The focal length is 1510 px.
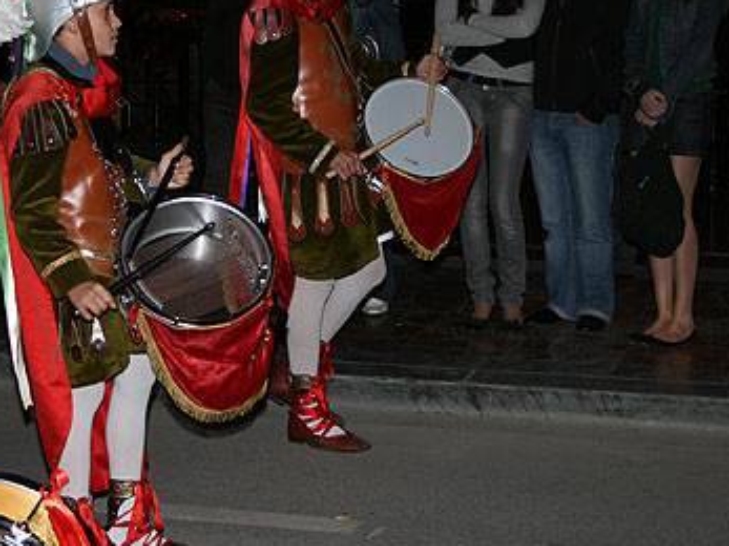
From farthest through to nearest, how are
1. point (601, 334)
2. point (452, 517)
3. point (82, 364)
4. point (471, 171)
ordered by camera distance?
point (601, 334) > point (471, 171) > point (452, 517) > point (82, 364)

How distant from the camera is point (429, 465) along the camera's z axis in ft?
21.1

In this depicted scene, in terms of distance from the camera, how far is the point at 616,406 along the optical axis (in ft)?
23.1

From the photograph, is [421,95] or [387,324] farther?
[387,324]

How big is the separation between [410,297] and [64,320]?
478 cm

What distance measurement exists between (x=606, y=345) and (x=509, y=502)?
2.25m

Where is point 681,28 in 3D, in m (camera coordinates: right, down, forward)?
(1.68, -1.30, 7.95)

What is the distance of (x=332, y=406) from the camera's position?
7466 millimetres

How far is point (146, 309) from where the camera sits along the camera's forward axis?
487cm

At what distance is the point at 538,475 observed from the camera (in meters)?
6.27

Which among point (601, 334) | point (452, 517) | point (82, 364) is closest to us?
point (82, 364)

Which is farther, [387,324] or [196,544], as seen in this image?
[387,324]

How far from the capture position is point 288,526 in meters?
5.69

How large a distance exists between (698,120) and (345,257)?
255 cm

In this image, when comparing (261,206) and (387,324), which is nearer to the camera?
(261,206)

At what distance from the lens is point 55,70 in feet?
15.7

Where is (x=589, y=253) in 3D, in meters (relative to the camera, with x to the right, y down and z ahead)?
(1.24, -0.11, 8.35)

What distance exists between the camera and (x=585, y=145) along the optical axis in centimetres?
828

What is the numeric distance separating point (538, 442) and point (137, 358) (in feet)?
7.59

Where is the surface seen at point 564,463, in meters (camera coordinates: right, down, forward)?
(0.84, 0.80, 6.45)

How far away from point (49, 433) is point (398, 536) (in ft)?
4.54

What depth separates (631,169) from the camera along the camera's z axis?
788cm

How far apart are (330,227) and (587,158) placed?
2380 millimetres
